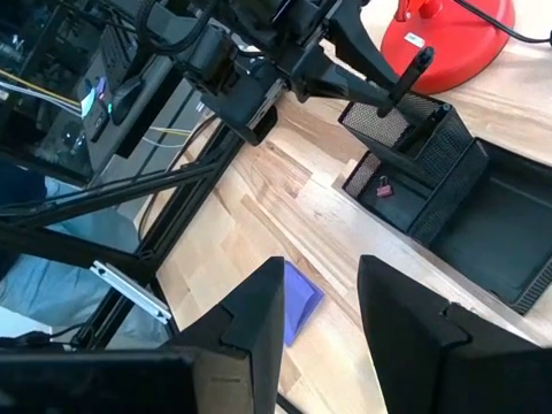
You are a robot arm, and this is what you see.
Pixel x=511, y=259 sits 30.8 centimetres from the camera.
The Euclidean distance from pixel x=523, y=22 to pixel x=511, y=259 measures 25.6 centimetres.
The Euclidean distance from pixel x=481, y=262 to pixel x=398, y=47 measures 27.6 centimetres.
The extra depth of pixel x=523, y=22 over pixel x=481, y=262 is 5.5 centimetres.
